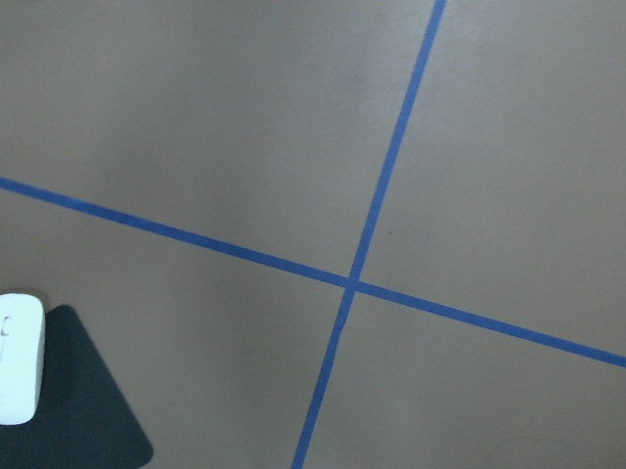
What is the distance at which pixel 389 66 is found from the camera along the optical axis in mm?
427

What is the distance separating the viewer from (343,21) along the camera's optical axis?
42.6 cm

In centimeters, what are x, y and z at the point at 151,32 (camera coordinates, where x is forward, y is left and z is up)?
(41.9, 15.1, 18.6)

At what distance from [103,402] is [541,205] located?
449 millimetres

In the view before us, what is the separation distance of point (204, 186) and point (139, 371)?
181 millimetres

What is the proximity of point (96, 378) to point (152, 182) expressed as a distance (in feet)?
0.613

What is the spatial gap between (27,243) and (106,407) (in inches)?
6.55

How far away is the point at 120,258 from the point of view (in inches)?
16.32

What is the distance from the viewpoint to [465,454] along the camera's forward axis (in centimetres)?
42.5

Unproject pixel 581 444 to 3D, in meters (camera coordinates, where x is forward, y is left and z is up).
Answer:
(0.430, -0.257, -0.203)

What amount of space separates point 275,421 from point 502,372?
0.219 metres

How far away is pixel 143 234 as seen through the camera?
1.364ft

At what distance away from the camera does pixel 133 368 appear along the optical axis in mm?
413

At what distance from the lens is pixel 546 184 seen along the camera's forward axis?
16.99 inches

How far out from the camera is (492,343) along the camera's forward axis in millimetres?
428

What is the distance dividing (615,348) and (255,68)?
1.427ft

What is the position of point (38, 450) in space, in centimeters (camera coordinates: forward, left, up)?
(40.8, 25.0, -19.9)

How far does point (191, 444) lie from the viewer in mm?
414
